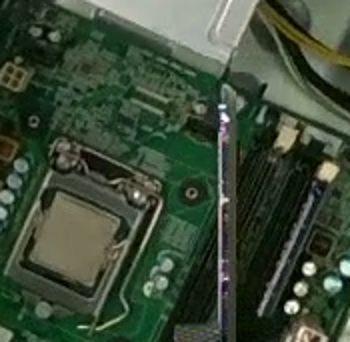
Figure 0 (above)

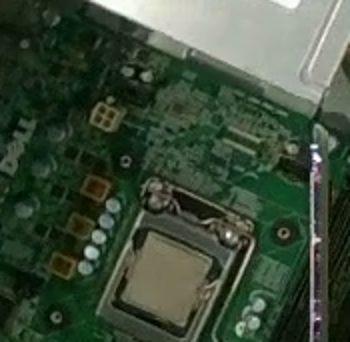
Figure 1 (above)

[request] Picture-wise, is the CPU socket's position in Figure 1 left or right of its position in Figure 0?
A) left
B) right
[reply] B) right
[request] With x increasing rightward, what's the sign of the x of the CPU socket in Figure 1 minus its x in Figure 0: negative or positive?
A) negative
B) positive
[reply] B) positive
